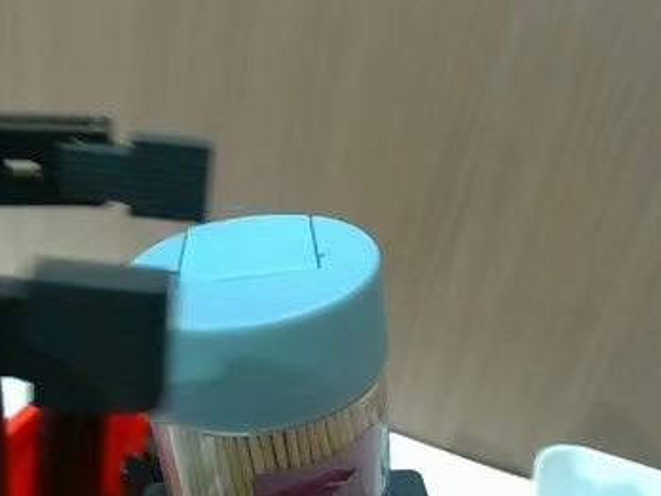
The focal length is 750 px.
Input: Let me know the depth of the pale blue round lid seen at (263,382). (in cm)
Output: It's about 10.8 centimetres away.
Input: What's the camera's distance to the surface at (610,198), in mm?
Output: The surface at (610,198) sits about 486 millimetres away.
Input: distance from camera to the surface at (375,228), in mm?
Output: Roughly 540 millimetres from the viewpoint.
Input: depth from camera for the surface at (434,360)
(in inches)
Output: That's 22.2 inches.
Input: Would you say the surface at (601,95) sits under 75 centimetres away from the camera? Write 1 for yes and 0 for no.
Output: 1
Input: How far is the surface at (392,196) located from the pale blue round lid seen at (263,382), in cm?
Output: About 42.6 centimetres.
